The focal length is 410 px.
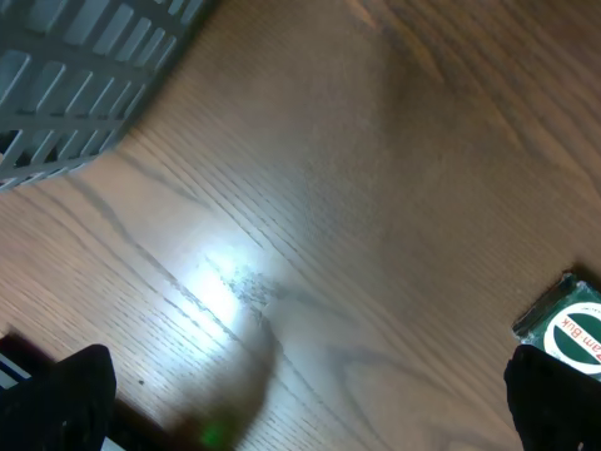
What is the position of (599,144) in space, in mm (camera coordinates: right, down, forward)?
(216, -59, 289)

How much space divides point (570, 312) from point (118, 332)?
0.358 metres

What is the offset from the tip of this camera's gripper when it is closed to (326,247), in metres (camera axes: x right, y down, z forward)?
(0.020, -0.017, 0.226)

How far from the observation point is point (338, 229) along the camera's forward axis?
1.043ft

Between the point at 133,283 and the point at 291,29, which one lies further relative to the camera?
the point at 133,283

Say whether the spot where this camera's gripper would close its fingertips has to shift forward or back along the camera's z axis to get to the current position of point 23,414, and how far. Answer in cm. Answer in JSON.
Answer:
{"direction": "back", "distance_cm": 2.4}

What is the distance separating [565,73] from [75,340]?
444 mm

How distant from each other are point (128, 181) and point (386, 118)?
0.682 feet

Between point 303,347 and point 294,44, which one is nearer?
point 294,44

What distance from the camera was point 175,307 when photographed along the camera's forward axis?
0.342m

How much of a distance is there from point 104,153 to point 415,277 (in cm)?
26.5

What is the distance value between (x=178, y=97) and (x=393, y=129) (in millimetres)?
165

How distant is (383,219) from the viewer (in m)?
0.313

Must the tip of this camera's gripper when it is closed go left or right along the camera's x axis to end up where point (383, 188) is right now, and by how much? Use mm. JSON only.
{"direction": "right", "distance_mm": 63}

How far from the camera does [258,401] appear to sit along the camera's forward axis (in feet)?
1.148

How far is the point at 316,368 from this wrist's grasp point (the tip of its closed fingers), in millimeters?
260

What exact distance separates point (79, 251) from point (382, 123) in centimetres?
26.8

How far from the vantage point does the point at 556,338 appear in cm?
29.1

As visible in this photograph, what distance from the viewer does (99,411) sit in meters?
0.093

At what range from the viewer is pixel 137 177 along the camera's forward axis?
32.6cm

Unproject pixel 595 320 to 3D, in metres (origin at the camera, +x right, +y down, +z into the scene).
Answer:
(0.210, 0.067, 0.284)

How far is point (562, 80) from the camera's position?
284mm

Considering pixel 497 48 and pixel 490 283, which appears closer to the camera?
pixel 497 48

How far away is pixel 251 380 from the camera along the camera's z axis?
347mm

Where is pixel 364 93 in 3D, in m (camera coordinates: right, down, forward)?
(0.048, -0.097, 0.298)
